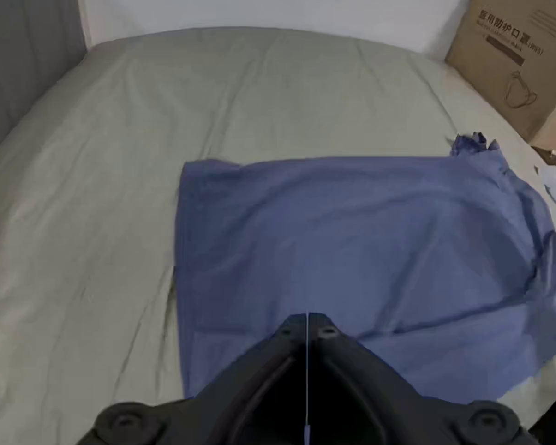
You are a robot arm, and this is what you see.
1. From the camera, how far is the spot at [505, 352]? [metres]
About 0.206 m from the camera.
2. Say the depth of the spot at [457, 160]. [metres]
The spot at [457, 160] sits about 0.400 m away.
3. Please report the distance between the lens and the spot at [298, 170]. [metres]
The depth is 0.351 m.
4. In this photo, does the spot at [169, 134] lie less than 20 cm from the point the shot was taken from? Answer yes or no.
No
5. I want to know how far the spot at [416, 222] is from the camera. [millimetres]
315 mm from the camera.
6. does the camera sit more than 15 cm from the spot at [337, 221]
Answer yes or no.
Yes
